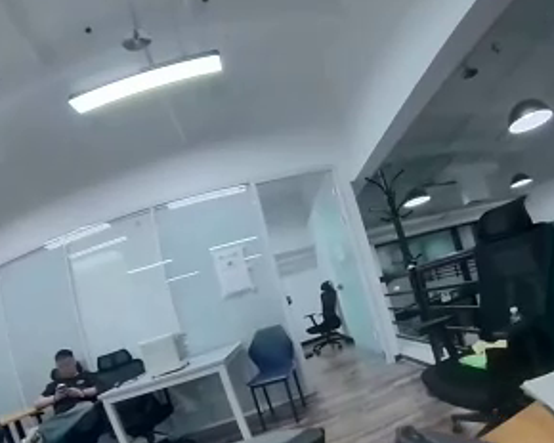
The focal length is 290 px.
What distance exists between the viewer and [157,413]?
2.246m

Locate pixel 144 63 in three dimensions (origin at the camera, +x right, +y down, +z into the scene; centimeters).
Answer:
(-118.8, -138.5, 250.8)

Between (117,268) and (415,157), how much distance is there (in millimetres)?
4369

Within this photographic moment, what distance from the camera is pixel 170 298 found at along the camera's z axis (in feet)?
9.204

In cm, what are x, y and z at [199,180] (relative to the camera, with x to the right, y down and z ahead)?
(-79.4, -42.8, 311.0)

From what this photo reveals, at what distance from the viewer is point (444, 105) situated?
346.8cm

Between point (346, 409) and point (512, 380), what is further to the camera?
point (346, 409)

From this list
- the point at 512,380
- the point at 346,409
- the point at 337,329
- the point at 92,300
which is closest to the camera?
the point at 512,380

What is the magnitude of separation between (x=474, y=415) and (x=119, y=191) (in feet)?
11.684

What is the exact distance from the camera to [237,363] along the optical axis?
100.13 inches

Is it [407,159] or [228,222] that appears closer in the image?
[228,222]

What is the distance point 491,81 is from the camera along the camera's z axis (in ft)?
9.734

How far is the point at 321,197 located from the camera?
11.989 feet

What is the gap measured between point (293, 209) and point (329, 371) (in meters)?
2.193

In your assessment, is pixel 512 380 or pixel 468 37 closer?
pixel 512 380

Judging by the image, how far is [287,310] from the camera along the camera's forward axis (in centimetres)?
281.0

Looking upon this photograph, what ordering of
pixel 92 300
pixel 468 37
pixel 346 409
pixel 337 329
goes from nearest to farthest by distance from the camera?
pixel 468 37
pixel 346 409
pixel 92 300
pixel 337 329

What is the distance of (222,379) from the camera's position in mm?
1790

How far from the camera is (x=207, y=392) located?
250.4 cm

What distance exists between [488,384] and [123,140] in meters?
3.715

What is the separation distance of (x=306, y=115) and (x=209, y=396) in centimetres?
310.7

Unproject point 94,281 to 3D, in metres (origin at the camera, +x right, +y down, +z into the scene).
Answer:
(-1.876, 0.524, 2.837)

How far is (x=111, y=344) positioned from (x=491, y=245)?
3.288 metres
